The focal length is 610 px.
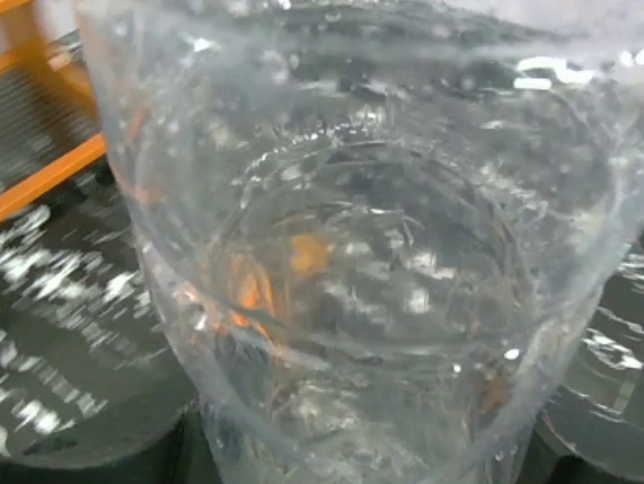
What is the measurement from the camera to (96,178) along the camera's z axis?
23.57 inches

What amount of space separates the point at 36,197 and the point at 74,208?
36 millimetres

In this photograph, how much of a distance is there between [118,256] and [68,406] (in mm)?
137

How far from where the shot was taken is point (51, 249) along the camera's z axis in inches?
21.36

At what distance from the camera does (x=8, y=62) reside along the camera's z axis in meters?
0.68

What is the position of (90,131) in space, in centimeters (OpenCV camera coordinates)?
(-22.9, -11.0, 63.6)

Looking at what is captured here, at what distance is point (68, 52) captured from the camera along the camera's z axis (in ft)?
2.37

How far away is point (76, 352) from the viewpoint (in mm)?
479

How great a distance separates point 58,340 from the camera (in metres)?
0.48

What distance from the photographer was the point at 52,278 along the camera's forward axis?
1.712 feet

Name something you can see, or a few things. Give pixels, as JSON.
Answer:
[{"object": "clear bottle", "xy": [395, 241]}]

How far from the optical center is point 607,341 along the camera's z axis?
19.55 inches

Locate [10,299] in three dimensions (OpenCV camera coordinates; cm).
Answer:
(-24.7, 4.6, 50.8)

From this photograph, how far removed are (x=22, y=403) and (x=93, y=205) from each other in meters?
0.19
